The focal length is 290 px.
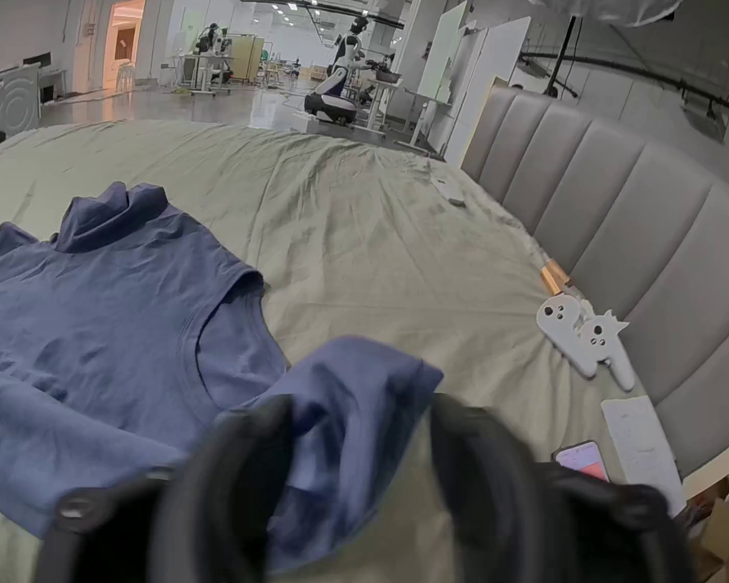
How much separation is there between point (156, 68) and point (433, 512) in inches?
304.04

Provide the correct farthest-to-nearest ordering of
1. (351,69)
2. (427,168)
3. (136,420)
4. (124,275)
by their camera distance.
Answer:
1. (351,69)
2. (427,168)
3. (124,275)
4. (136,420)

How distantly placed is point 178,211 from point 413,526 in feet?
1.42

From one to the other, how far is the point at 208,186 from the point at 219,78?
21.087 feet

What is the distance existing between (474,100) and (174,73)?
6057 millimetres

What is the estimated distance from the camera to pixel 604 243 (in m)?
0.43

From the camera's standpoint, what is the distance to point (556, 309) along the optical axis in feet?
1.21

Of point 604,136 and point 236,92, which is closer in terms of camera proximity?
point 604,136

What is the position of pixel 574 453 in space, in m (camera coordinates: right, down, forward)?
(0.221, 0.176, 0.224)

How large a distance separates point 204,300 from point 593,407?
1.562ft

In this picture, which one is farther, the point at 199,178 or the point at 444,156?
the point at 444,156

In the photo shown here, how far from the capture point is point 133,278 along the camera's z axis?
0.815ft

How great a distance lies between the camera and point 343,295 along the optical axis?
0.32m

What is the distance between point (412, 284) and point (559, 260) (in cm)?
41.3

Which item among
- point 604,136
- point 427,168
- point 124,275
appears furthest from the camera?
point 427,168

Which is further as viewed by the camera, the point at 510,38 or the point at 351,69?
the point at 351,69

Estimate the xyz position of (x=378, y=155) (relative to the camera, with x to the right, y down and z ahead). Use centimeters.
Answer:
(4.3, -41.9, 82.6)

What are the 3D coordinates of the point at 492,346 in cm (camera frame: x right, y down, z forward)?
(15.2, 6.7, 32.3)

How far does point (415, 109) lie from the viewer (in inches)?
174.36

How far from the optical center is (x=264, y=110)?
11.453 ft

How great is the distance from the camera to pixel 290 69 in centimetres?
513.3

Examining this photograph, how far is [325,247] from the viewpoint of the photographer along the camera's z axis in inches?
15.02

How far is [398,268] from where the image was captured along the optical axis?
1.279ft
